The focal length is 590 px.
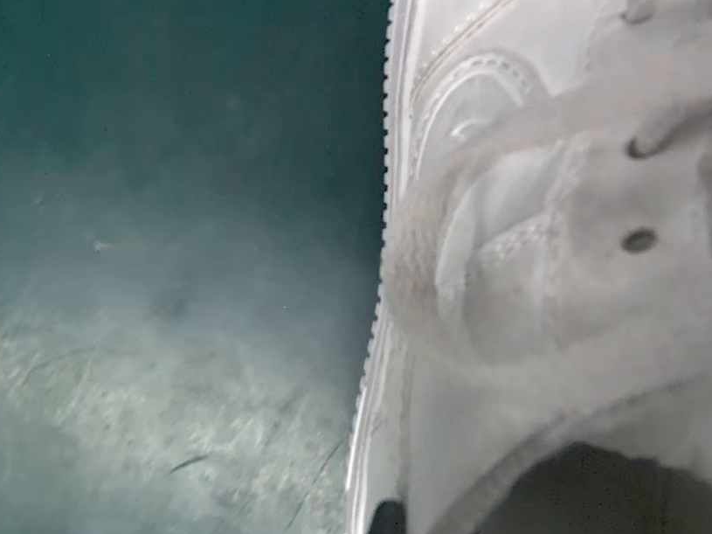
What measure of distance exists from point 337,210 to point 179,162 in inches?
1.98

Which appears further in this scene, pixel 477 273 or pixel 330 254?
pixel 330 254

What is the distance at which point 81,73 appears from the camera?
0.584 feet

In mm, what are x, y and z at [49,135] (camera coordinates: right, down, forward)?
(-91, -38, 180)

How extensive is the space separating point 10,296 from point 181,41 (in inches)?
3.48

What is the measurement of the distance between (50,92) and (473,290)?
0.491 ft

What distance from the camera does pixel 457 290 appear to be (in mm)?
91

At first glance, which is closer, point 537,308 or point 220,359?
point 537,308

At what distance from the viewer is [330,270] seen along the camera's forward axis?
7.46 inches

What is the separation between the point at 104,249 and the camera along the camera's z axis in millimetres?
186

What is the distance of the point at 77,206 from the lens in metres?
0.18

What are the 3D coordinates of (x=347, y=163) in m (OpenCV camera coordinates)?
(-0.002, -0.031, 0.184)

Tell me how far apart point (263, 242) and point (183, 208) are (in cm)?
2.6

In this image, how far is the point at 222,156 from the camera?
18.3 centimetres

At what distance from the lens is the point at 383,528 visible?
88mm

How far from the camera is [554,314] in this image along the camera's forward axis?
0.275 ft

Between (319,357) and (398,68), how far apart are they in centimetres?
9.4

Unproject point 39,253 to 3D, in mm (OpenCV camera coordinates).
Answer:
(-95, -5, 186)

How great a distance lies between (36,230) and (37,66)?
4.5cm

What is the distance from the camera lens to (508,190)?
9.2 centimetres
